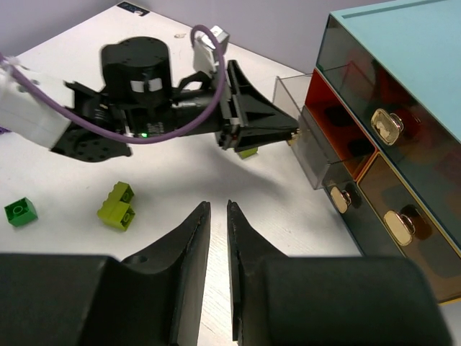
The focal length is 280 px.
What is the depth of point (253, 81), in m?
0.634
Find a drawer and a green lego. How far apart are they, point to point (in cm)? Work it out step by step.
Drawer: pixel (412, 230), depth: about 29.7 cm
Green lego: pixel (21, 213), depth: about 42.9 cm
Offset across the image: about 51.4 cm
Depth offset = 42.9 - 29.7 = 13.2 cm
Total distance = sqrt(offset across the image^2 + depth offset^2) = sqrt(51.4^2 + 13.2^2) = 53.1 cm
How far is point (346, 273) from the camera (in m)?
0.033
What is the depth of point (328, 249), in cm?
41.8
